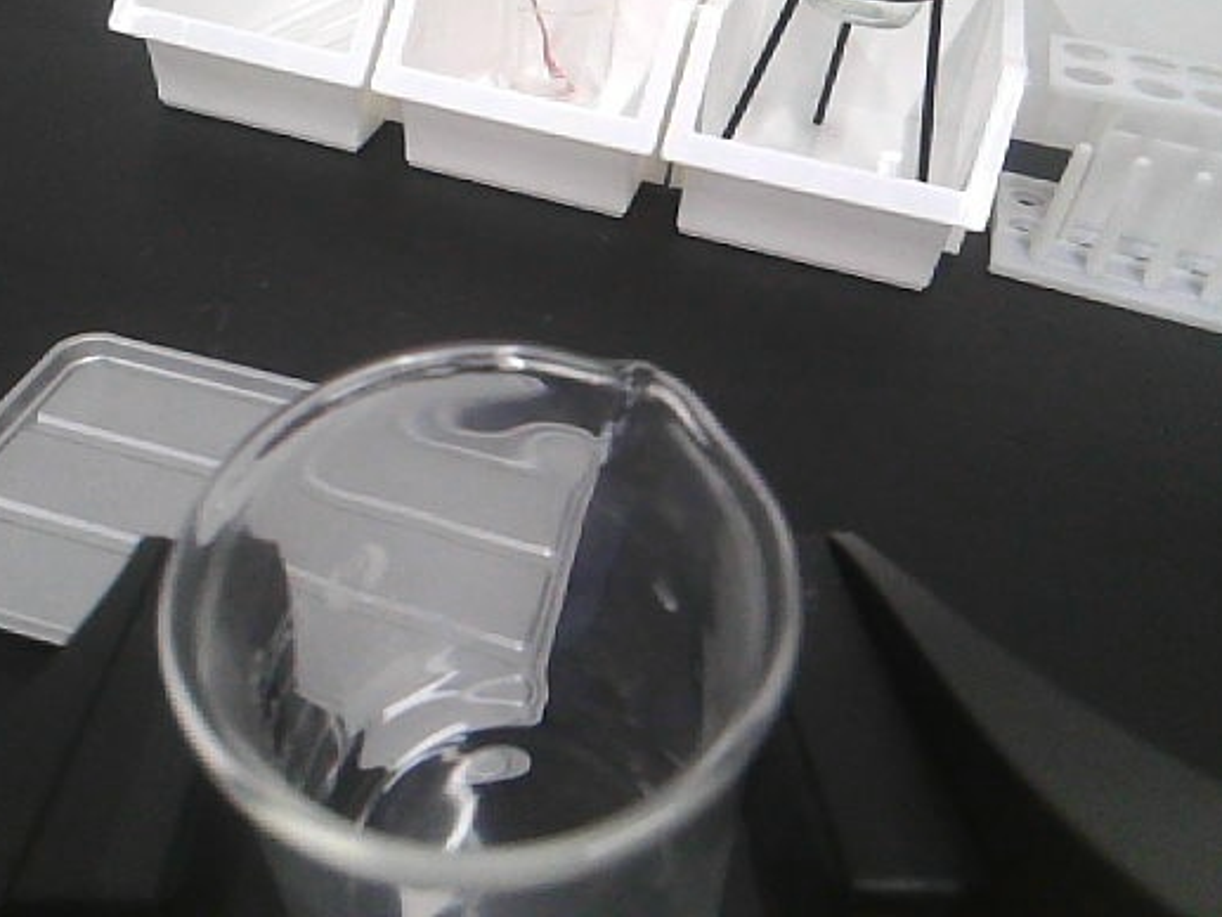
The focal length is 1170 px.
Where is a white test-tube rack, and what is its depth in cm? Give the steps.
Location: (1142, 230)
Edge pixels: (1117, 303), (1171, 60)
Size in the image = sqrt((1171 - 1117)^2 + (303 - 60)^2) = 249 px
Actual size: about 12.9 cm
Depth = focal length * actual size / size in the image = 1170 * 12.9 / 249 = 60.6 cm
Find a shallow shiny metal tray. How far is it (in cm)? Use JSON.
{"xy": [98, 454], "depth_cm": 45.2}
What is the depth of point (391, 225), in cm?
60.9
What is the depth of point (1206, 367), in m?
0.565
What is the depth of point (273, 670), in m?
0.104
